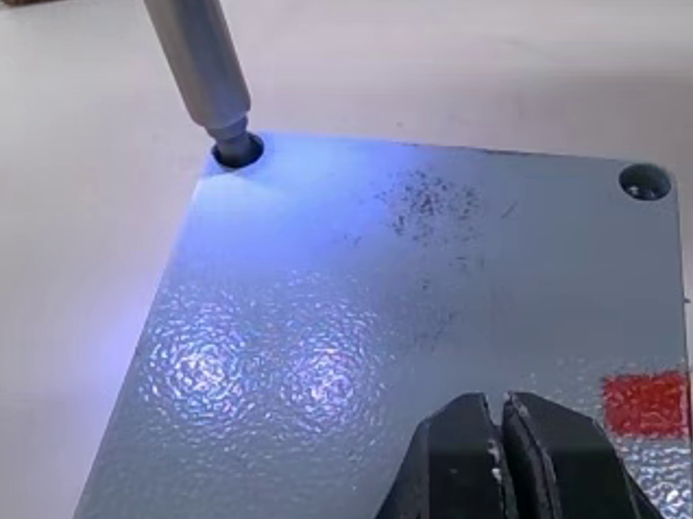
(1) From the camera, how far is the surface at 282,16 in meters?
Solution: 0.242 meters.
(2) From the camera's point of view, is the surface at 334,142 more than 0.1 meters away?
Solution: Yes.
(3) The surface at 415,275 is how far from the camera in meters?
Solution: 0.118 meters.
(4) Work out whether the surface at 266,304 or the surface at 574,73 is the more distant one.
Solution: The surface at 574,73.
(5) Find the depth of the surface at 589,369. (Unit: meters)
Solution: 0.106 meters.
(6) Where along the depth axis is the surface at 565,243, counting from the camera in meters?
Solution: 0.120 meters.
